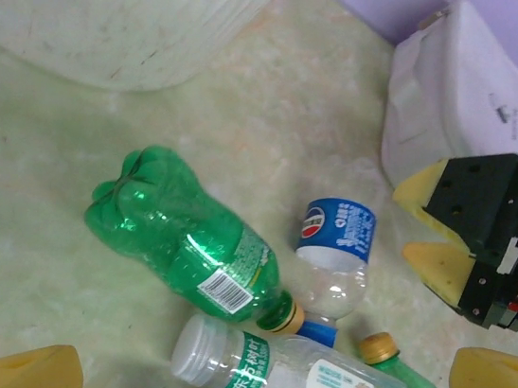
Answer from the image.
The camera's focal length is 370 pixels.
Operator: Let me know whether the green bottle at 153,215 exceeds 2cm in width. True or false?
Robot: true
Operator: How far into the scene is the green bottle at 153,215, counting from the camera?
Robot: roughly 18.3cm
